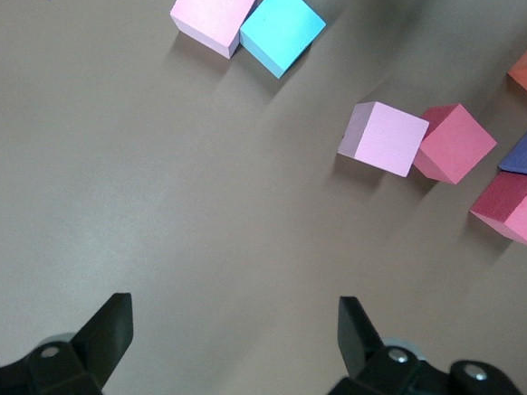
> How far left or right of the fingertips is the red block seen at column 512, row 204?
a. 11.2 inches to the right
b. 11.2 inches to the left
a
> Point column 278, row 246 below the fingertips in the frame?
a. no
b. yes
a
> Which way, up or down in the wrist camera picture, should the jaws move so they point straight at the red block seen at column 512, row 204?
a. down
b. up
b
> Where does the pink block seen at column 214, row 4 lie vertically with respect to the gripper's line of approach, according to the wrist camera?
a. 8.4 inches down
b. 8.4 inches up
b
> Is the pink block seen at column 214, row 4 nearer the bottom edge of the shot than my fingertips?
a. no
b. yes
a
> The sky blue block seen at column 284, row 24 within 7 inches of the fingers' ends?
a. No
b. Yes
a
